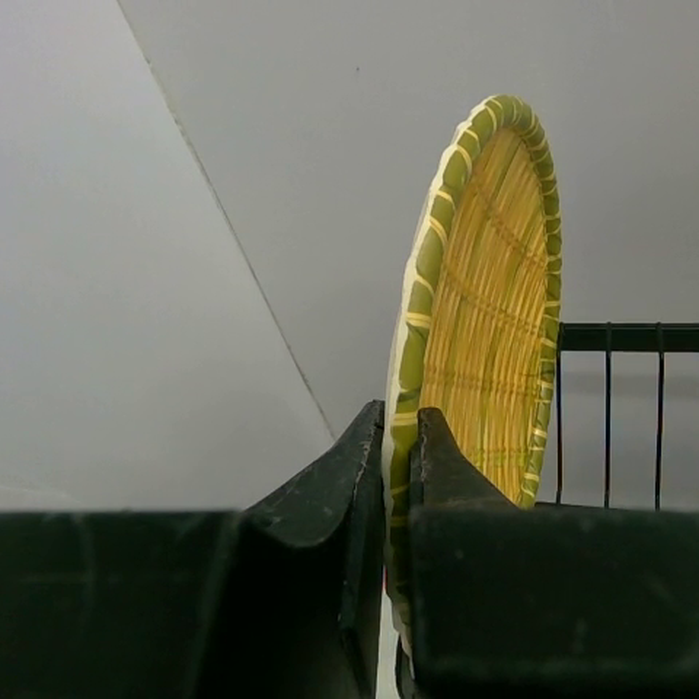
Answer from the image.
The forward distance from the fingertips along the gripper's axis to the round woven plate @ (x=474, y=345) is 3.2 cm.
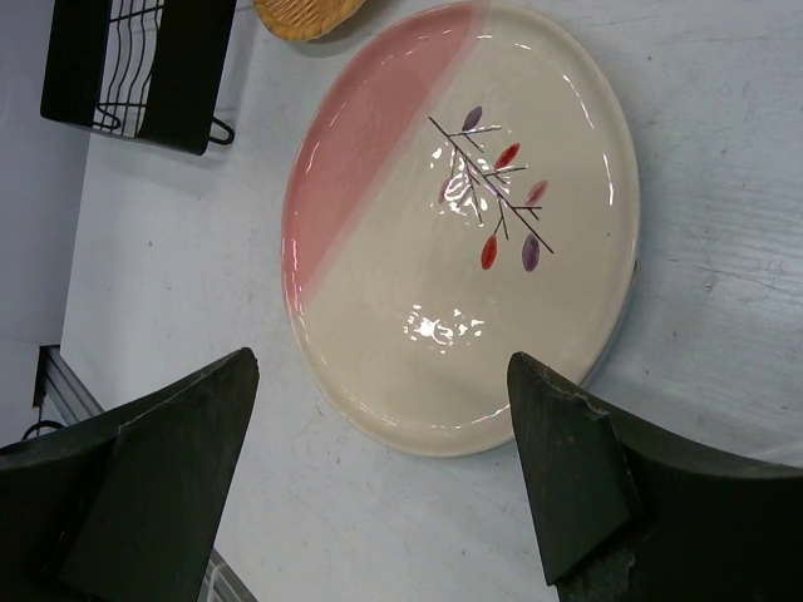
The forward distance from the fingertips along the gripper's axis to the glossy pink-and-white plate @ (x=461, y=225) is 9.0 cm.
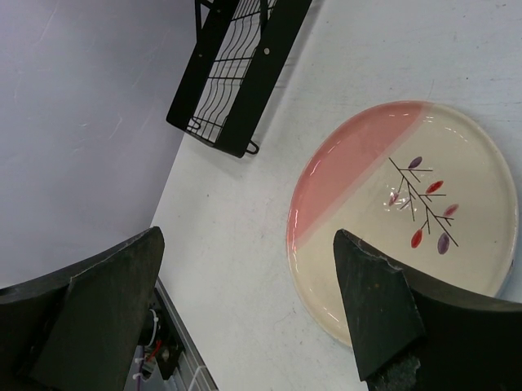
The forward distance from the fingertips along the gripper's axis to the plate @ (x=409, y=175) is 9.7 cm.
